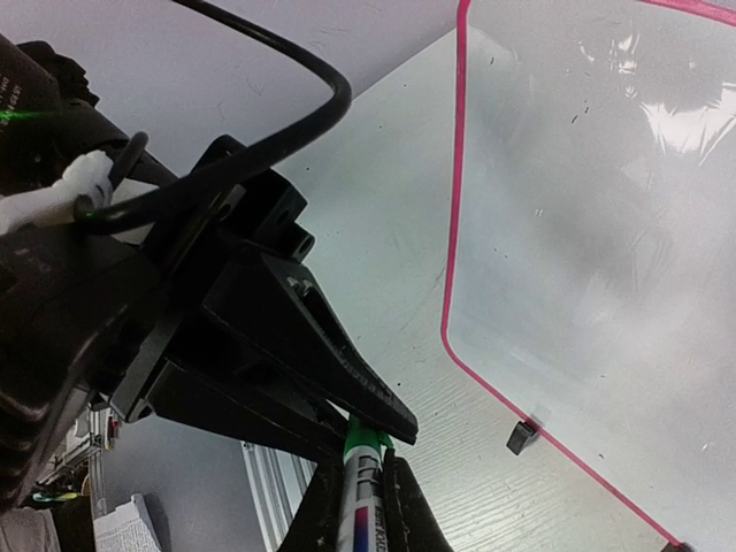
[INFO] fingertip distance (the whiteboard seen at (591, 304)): 15 cm
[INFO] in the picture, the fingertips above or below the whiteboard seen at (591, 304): below
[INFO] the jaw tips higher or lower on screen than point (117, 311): lower
